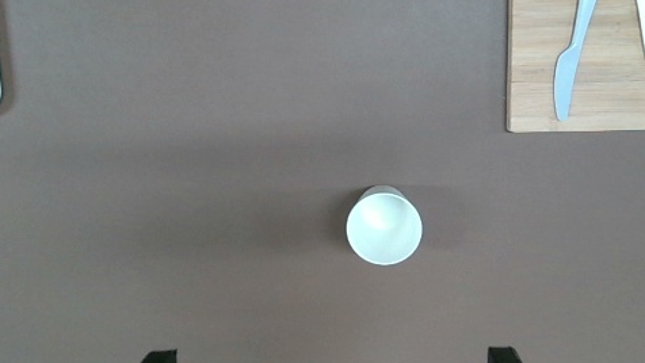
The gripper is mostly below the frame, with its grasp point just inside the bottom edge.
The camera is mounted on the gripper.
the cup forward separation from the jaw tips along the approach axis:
15.7in
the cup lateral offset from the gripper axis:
right by 1.3in
